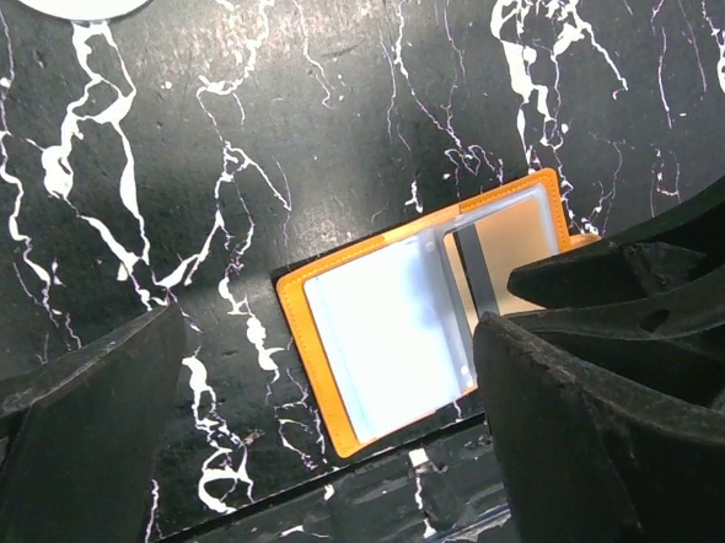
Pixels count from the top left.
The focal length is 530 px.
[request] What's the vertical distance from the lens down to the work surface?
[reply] The camera is at 242 mm.
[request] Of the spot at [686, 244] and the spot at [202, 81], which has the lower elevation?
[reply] It's the spot at [202, 81].
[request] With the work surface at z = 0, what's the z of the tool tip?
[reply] The drop is 105 mm.
